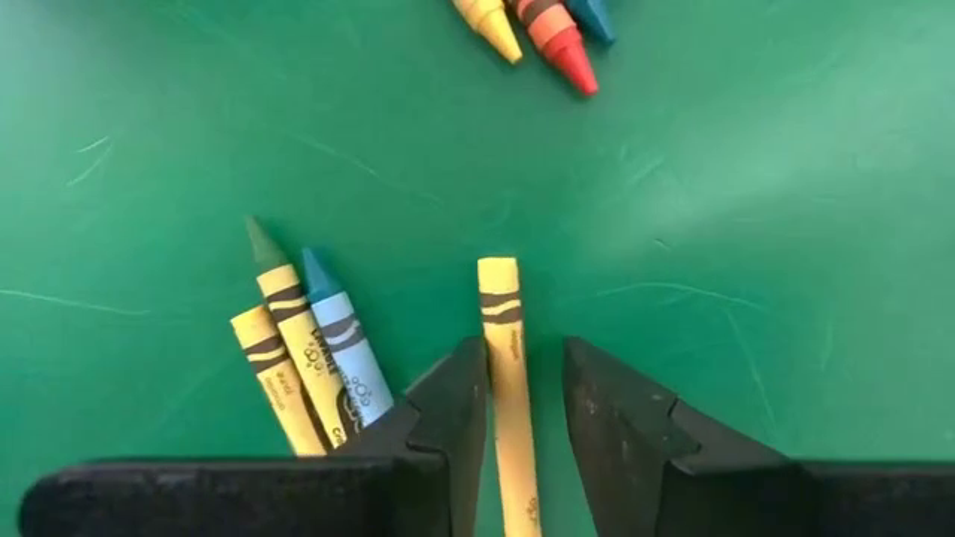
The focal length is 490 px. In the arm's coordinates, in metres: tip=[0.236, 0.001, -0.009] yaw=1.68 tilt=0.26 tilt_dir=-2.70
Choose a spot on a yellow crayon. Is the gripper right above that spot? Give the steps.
Yellow crayon: pixel (499, 284)
Where the gripper would land: (526, 357)
Gap right in the image ~ -0.006 m
Gap up in the image ~ 0.017 m
Image right, in the arm's axes = (cos(yaw), sin(yaw)) = (cos(1.68), sin(1.68)) = (-0.109, 0.994)
Image up, in the arm's axes = (-sin(yaw), cos(yaw)) = (-0.994, -0.109)
Move = gap right * image right + gap up * image up = -0.006 * (-0.109, 0.994) + 0.017 * (-0.994, -0.109) = (-0.016, -0.008) m
Goal = tip + move = (0.236, 0.001) + (-0.016, -0.008) = (0.220, -0.007) m
Length of the move = sqrt((-0.016)**2 + (-0.008)**2) = 0.018 m
Lined up (within 0.02 m)? 0.018 < 0.02, so yes
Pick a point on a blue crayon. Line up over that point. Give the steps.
Blue crayon: pixel (336, 318)
Where the gripper would land: (526, 357)
Gap right in the image ~ -0.042 m
Gap up in the image ~ 0.009 m
Image right, in the arm's axes = (cos(yaw), sin(yaw)) = (cos(1.68), sin(1.68)) = (-0.109, 0.994)
Image up, in the arm's axes = (-sin(yaw), cos(yaw)) = (-0.994, -0.109)
Move = gap right * image right + gap up * image up = -0.042 * (-0.109, 0.994) + 0.009 * (-0.994, -0.109) = (-0.004, -0.043) m
Goal = tip + move = (0.236, 0.001) + (-0.004, -0.043) = (0.232, -0.042) m
Length of the move = sqrt((-0.004)**2 + (-0.043)**2) = 0.043 m
Already lined up (within 0.02 m)? 0.043 >= 0.02, so no
